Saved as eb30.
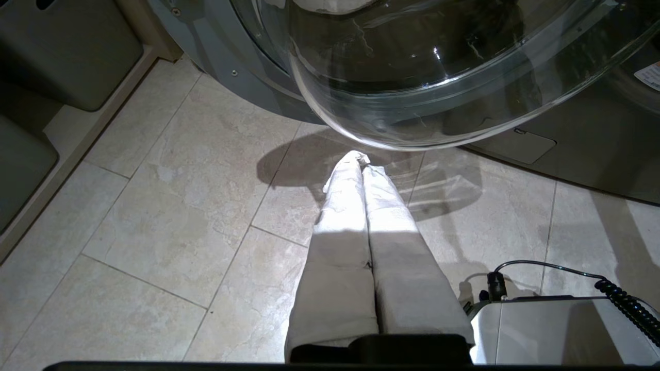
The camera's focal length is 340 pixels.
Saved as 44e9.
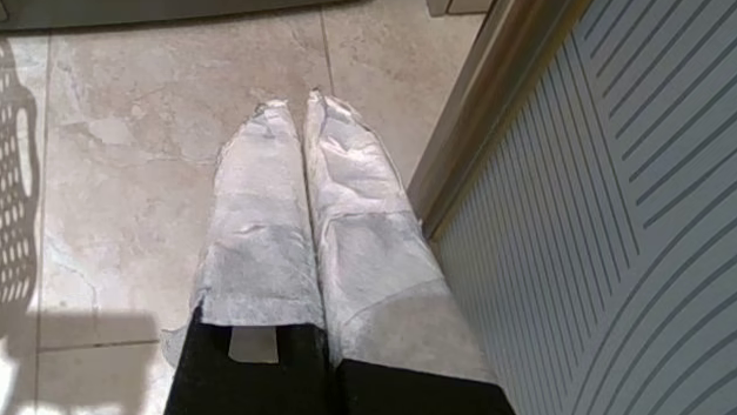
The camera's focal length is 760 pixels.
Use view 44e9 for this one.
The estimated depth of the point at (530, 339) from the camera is 49.4 cm.
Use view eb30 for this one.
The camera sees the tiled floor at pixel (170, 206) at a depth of 81.6 cm.
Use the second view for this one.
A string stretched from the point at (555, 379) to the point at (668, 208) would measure 15.7 cm.
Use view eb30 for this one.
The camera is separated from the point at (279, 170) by 85.7 cm.
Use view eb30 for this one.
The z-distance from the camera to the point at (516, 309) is 49.3 cm.
